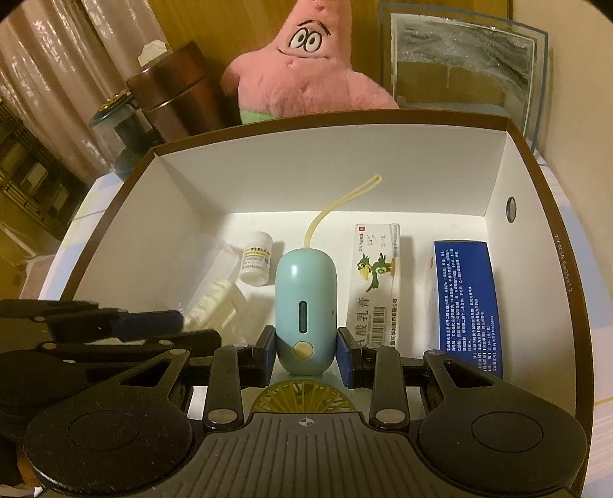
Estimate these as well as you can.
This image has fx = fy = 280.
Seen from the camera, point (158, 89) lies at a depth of twenty-eight centimetres.
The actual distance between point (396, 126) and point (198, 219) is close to twenty-six centimetres.
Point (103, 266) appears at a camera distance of twenty-two centimetres.
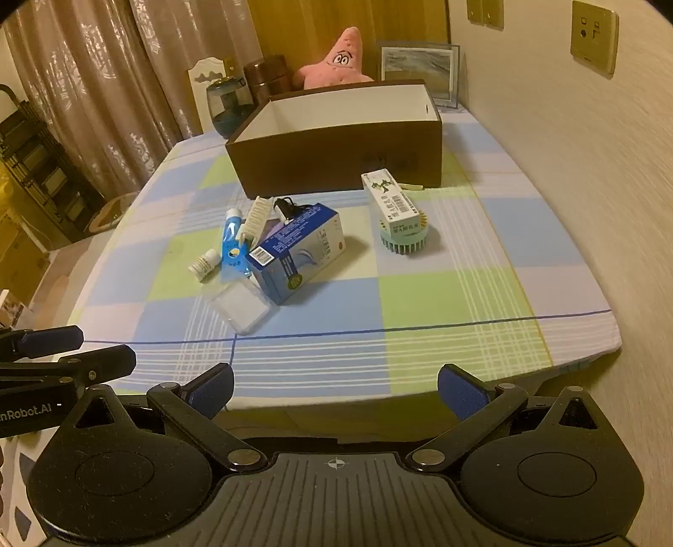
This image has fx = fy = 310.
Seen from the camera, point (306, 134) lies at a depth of forty-three centimetres.
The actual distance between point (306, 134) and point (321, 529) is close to forty-eight centimetres.
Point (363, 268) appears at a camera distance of forty centimetres.
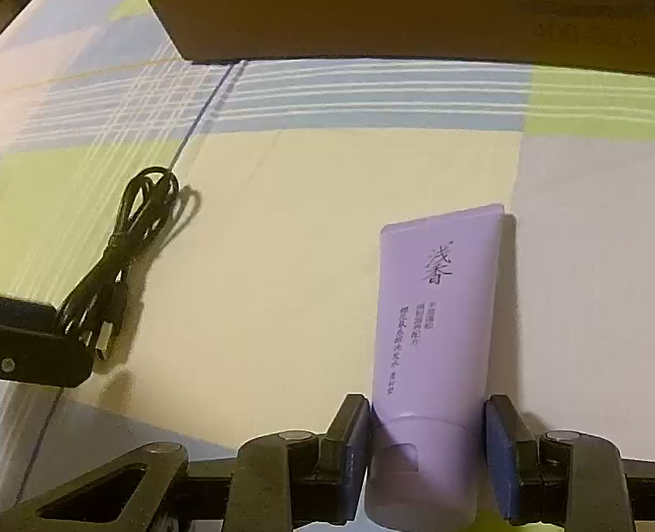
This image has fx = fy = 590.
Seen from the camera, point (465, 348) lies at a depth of fifteen centimetres.
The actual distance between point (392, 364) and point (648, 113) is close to sixteen centimetres.
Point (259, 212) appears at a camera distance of twenty-six centimetres.
